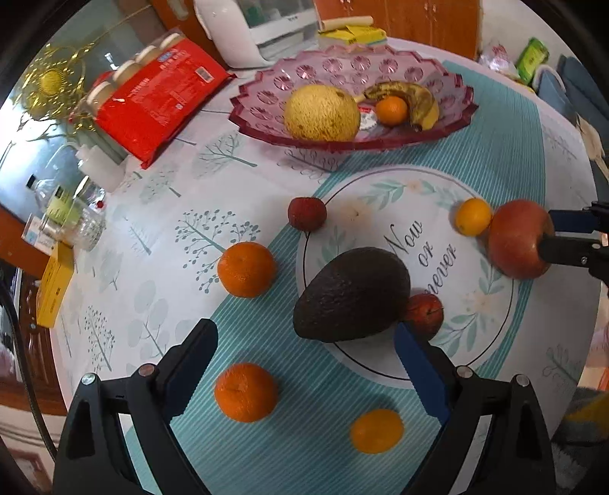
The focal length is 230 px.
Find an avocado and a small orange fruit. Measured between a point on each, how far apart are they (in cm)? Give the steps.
Avocado: at (360, 293), depth ~ 12.9 cm
Small orange fruit: at (246, 267), depth ~ 16.8 cm
Offset across the image ~ 7.5 cm
Depth offset = 16.8 - 12.9 = 3.9 cm
Straight-line distance = sqrt(offset across the image**2 + depth offset**2) = sqrt(7.5**2 + 3.9**2) = 8.5 cm
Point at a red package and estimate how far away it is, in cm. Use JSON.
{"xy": [153, 105], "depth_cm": 28.5}
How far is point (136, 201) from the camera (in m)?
0.307
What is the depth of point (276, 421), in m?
0.149
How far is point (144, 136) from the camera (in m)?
0.297
